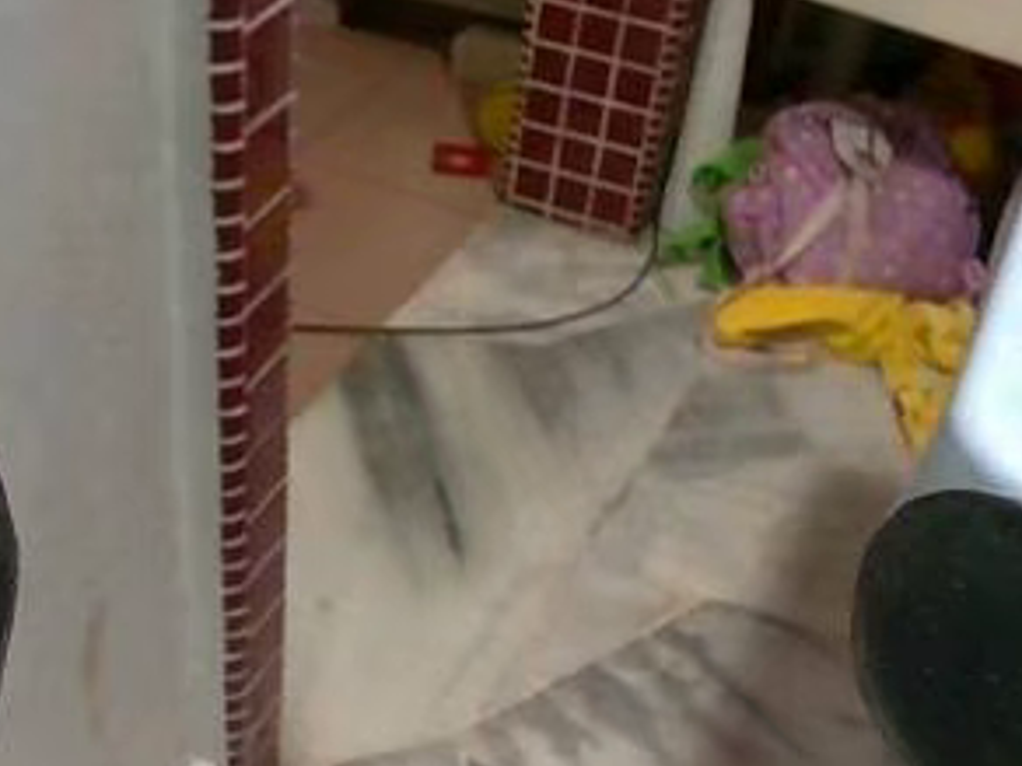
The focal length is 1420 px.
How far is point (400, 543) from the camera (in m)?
1.226
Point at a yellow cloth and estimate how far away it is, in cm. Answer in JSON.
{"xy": [915, 341], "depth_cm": 144.9}
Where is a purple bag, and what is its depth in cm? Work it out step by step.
Pixel: (852, 201)
Edges: (853, 284), (870, 103)
Apparent size = √((870 − 853)² + (284 − 103)²) = 182 px
Actual size ≈ 19.6 cm
Distance = focal length × actual size ÷ apparent size = 1420 × 19.6 ÷ 182 = 152.9 cm
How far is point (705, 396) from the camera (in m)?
1.404
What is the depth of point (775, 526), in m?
1.272
